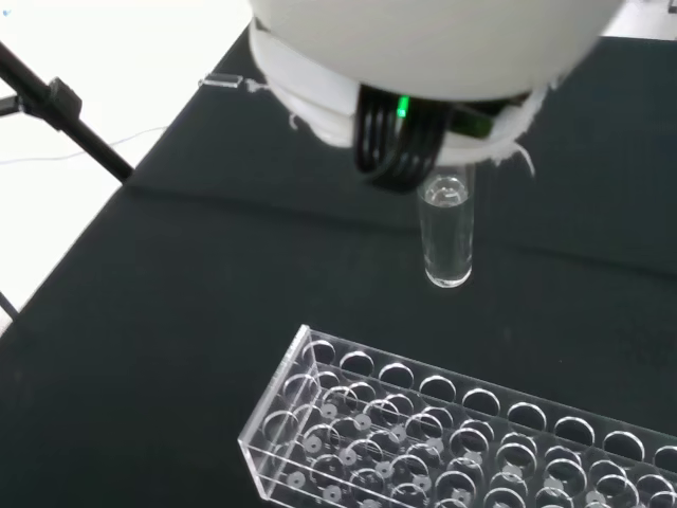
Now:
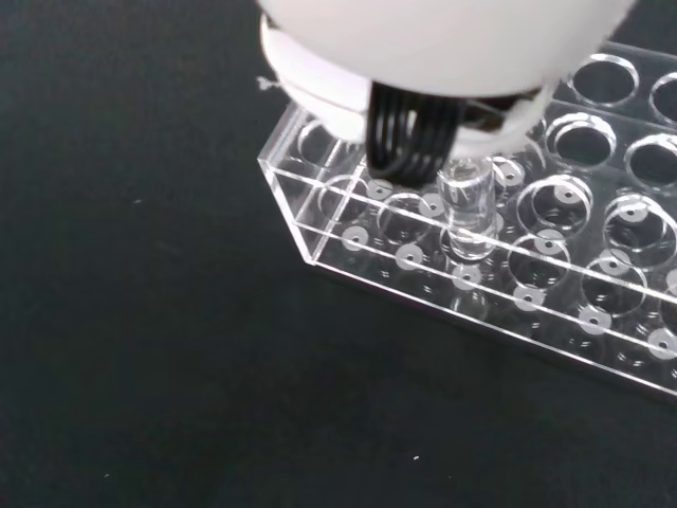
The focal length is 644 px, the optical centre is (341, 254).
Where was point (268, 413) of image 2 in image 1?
out of view
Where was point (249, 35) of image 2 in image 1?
[226, 329]
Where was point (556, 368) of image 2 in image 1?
out of view
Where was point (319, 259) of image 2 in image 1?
[272, 496]
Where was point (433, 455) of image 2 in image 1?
out of view
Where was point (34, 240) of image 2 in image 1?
[65, 484]
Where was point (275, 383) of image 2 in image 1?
out of view
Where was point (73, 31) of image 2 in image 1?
[99, 322]
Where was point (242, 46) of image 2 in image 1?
[221, 336]
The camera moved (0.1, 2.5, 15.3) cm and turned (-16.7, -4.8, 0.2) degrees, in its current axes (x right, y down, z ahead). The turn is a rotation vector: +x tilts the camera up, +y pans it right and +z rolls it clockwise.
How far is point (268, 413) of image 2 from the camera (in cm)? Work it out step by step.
Match in image 1: out of view, so can't triangulate
Depth by eye ≈ 24.1 cm
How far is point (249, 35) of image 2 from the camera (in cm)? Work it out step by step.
Match in image 1: (226, 329)
Lens distortion: small
Corrected for the turn = (226, 329) rotated by (16.7, 4.8, -0.2) degrees = (281, 140)
Shift in y = 140 − 35 = 105 px
Pixels from centre = 140 − 254 = -114 px
Depth = (focal length × move down − pixels from centre × move ahead) / shift = (644 × 2.5 − (-114) × 15.3) / 105 = (1610 − (-1744.2)) / 105 = 3354.2 / 105 = 31.9 cm
